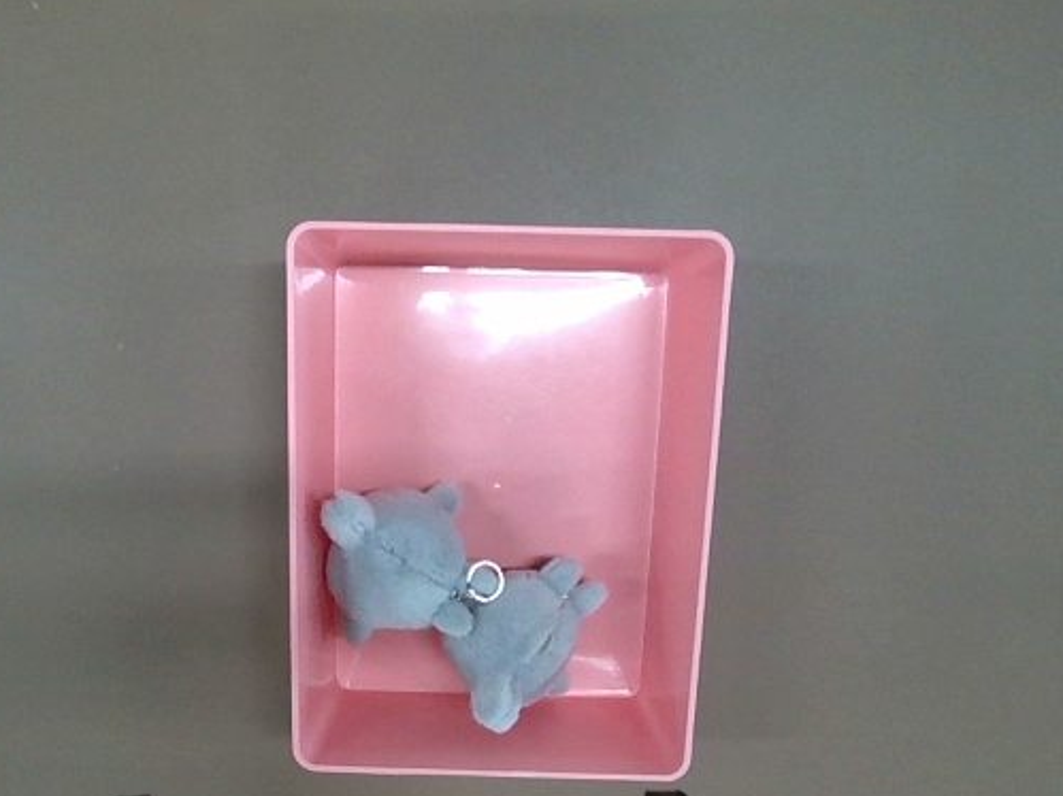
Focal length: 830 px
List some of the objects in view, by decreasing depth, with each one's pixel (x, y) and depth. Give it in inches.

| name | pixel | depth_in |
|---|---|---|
| pink plastic tray | [569, 379] | 21.7 |
| blue plush toy | [518, 645] | 20.3 |
| blue plush toy | [397, 560] | 19.8 |

